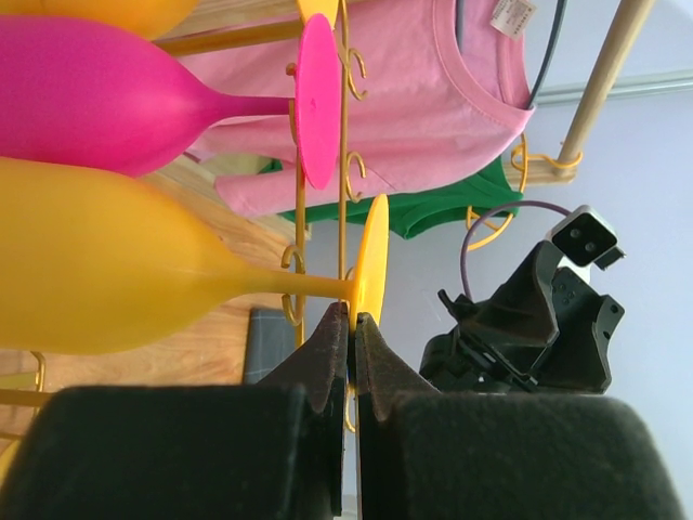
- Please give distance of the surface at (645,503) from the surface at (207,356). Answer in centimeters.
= 69.0
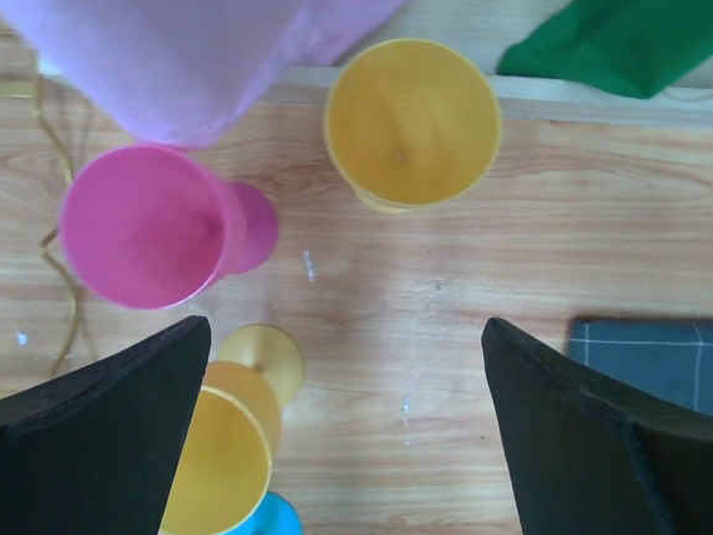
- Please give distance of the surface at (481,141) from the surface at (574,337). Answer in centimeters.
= 21.6
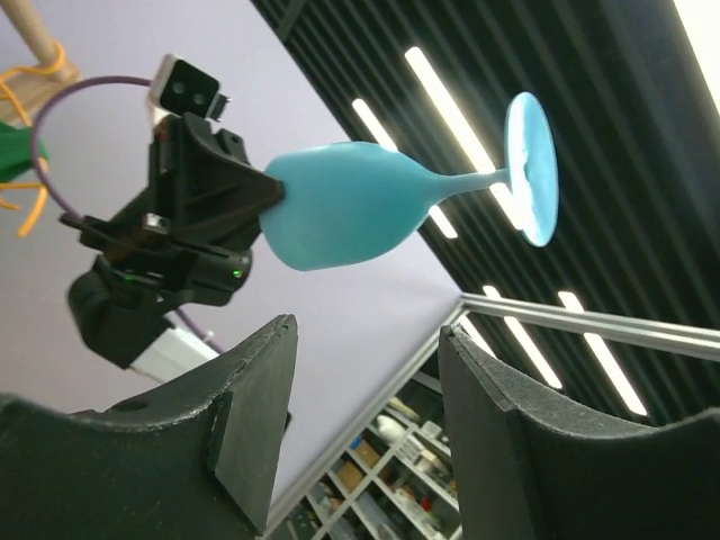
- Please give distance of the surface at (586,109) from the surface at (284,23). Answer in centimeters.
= 200.1
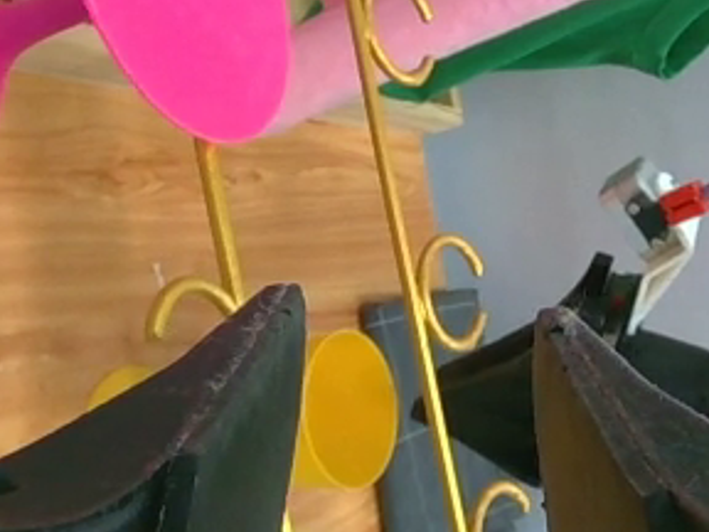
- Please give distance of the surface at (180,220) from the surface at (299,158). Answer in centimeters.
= 15.1
